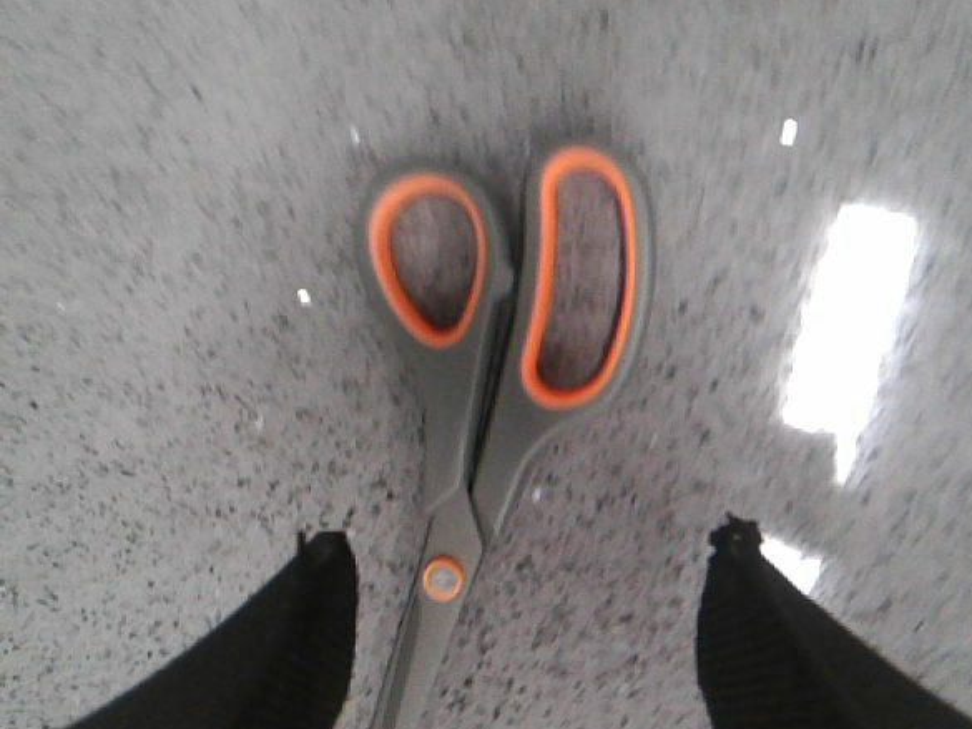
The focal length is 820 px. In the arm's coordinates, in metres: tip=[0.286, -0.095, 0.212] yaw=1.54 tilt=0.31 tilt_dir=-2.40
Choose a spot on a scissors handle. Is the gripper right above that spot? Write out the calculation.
Scissors handle: at (534, 407)
Going straight down, the gripper lands at: (607, 437)
Error right in the image ≈ -0.017 m
Error up in the image ≈ 0.009 m
Image right, in the arm's axes = (cos(yaw), sin(yaw)) = (cos(1.54), sin(1.54)) = (0.031, 1.000)
Image up, in the arm's axes = (-sin(yaw), cos(yaw)) = (-1.000, 0.031)
Move = error right × image right + error up × image up = -0.017 × (0.031, 1.000) + 0.009 × (-1.000, 0.031) = (-0.010, -0.017) m
New position = tip + move = (0.286, -0.095) + (-0.010, -0.017) = (0.276, -0.112) m
Length of the move = √((-0.010)² + (-0.017)²) = 0.01972 m
Lined up (within 0.02 m)? 0.01972 < 0.02, so yes
